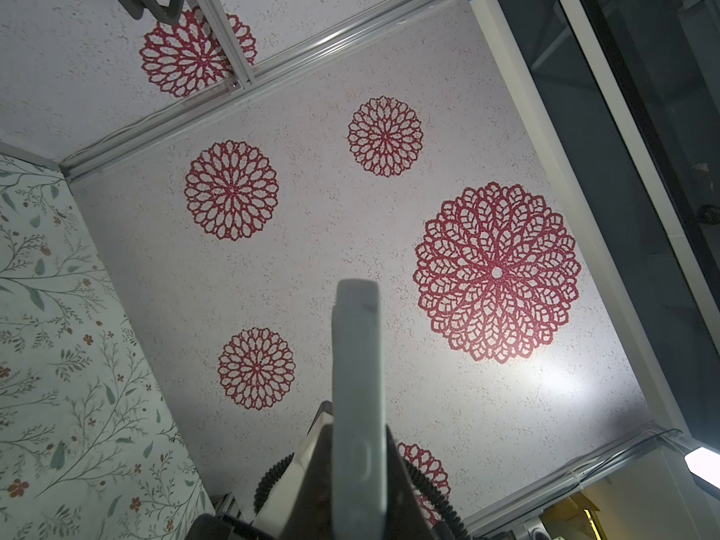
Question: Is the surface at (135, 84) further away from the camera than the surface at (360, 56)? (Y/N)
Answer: N

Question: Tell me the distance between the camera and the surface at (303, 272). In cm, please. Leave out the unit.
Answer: 68

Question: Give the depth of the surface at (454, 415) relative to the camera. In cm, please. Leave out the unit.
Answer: 69

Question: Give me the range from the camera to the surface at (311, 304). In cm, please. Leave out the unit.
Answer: 68

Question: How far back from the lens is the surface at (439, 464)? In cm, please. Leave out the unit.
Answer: 69

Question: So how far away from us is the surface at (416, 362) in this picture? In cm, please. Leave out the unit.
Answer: 69

